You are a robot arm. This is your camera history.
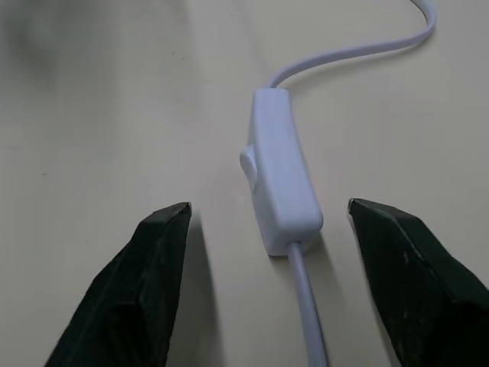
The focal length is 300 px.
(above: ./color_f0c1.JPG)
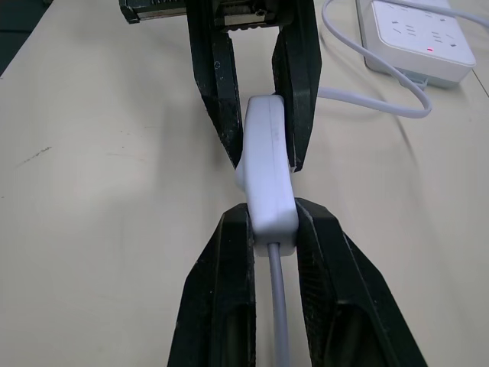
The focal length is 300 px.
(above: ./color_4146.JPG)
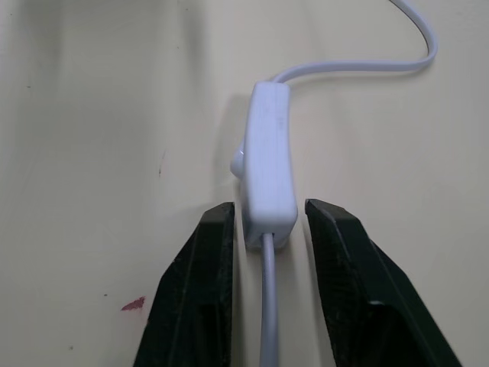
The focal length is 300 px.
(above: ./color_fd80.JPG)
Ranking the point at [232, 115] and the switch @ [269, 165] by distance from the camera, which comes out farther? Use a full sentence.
Out of the point at [232, 115] and the switch @ [269, 165], the one further from the camera is the point at [232, 115].

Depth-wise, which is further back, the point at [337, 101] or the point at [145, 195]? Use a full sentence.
Of the point at [337, 101] and the point at [145, 195], the more distant from the viewpoint is the point at [337, 101].

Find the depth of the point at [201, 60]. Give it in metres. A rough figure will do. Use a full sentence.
The point at [201, 60] lies at roughly 0.16m from the camera.

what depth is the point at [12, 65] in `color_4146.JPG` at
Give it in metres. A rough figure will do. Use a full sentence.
The point at [12, 65] in `color_4146.JPG` lies at roughly 0.20m from the camera.

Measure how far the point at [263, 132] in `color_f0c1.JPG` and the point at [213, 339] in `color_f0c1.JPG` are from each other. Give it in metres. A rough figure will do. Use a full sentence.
Measured point to point, the point at [263, 132] in `color_f0c1.JPG` and the point at [213, 339] in `color_f0c1.JPG` are 0.07m apart.

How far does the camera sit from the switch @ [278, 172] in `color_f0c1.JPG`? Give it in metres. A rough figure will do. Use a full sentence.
From the lens, the switch @ [278, 172] in `color_f0c1.JPG` is about 0.09m away.

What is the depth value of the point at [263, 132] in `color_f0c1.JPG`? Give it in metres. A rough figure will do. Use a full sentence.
Looking through the camera, the point at [263, 132] in `color_f0c1.JPG` is about 0.10m away.

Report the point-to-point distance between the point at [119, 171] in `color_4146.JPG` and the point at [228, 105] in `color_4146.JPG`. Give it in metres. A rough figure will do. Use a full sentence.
The straight-line distance between the point at [119, 171] in `color_4146.JPG` and the point at [228, 105] in `color_4146.JPG` is 0.09m.

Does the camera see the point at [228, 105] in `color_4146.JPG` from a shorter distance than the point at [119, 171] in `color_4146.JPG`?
yes

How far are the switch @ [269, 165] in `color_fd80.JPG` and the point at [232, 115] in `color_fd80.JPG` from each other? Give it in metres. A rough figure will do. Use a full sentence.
The real-world distance between the switch @ [269, 165] in `color_fd80.JPG` and the point at [232, 115] in `color_fd80.JPG` is approximately 0.06m.

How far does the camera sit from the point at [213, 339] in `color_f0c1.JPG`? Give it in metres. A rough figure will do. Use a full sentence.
From where the picture was taken, the point at [213, 339] in `color_f0c1.JPG` is about 0.09m away.

